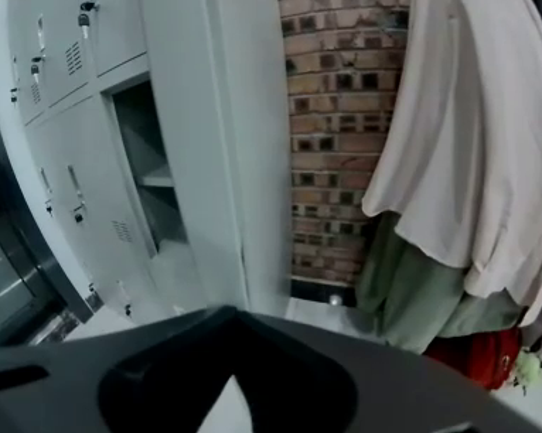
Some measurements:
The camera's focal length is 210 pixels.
How far does the surface at (266, 142) sit from the brick wall @ (341, 23) in centimeters? No need to be exact. Digits only.
44
nearer the camera? the surface at (72, 146) or the surface at (362, 67)
surface at (72, 146)
For the brick wall @ (341, 23) and the surface at (137, 21), which is farther from the camera?
brick wall @ (341, 23)
how far is the surface at (362, 67) from the surface at (370, 331) in real life
[centimeters] No need to be exact. Digits only.
98
camera to the surface at (254, 195) distance pls
[centimeters] No need to be exact. Digits only.
39
